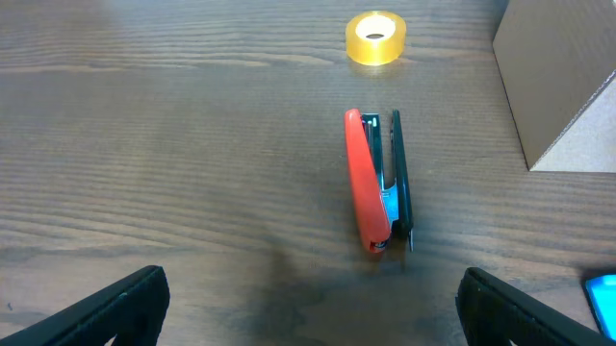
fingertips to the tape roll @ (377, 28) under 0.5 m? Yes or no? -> Yes.
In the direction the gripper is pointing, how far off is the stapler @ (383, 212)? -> 7.9 cm.
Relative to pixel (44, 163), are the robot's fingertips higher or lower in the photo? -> Lower.
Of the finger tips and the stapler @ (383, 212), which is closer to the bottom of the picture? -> The finger tips.
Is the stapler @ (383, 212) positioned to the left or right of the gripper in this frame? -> Right.
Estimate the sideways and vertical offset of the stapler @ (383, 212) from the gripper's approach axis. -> Right: 4.2 cm / down: 2.6 cm.
